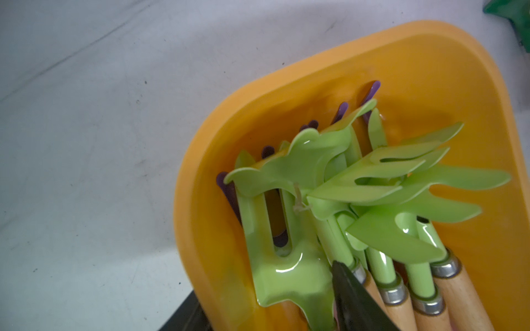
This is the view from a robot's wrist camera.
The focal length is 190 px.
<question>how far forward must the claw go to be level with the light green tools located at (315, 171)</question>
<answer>2.3 centimeters ahead.</answer>
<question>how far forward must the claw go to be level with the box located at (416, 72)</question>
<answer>4.2 centimeters ahead.</answer>
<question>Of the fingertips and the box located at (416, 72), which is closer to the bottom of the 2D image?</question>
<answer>The fingertips are closer to the bottom edge than the box located at (416, 72).</answer>
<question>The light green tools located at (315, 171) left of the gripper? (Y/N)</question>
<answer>N</answer>
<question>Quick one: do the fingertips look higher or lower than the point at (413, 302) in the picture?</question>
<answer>In the picture, the fingertips appear higher than the point at (413, 302).</answer>
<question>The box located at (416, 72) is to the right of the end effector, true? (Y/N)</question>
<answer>Y</answer>
